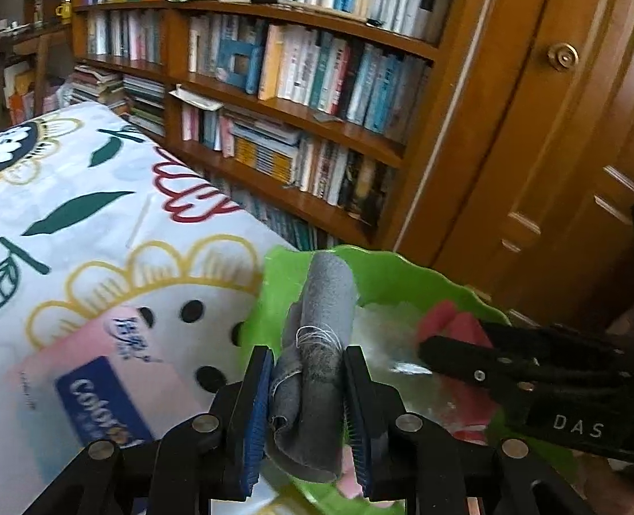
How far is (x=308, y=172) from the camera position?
3.207 ft

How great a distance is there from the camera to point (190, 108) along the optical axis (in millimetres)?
1071

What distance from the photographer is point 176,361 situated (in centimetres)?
19.9

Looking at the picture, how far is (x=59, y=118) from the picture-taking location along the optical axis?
37.2 centimetres

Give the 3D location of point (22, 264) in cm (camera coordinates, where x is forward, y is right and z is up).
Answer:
(21.2, -23.7, -0.4)

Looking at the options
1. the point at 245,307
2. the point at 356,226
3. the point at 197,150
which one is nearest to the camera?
the point at 245,307

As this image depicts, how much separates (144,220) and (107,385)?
0.18m

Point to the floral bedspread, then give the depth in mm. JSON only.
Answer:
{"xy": [22, 216], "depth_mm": 244}

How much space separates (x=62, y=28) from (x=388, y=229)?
1.72m

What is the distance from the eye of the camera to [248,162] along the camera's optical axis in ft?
3.51

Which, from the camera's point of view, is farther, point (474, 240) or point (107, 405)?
point (474, 240)

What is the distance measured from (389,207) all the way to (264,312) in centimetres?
66.3

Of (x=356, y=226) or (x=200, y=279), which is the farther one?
(x=356, y=226)

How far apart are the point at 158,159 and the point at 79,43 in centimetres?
149.3

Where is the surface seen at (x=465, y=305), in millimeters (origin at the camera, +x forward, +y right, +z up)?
(232, 104, -33)

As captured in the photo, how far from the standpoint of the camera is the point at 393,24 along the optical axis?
63.4cm

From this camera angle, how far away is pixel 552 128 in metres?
0.67

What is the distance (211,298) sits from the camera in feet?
0.78

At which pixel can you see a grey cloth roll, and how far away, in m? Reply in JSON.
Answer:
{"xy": [317, 365], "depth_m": 0.111}
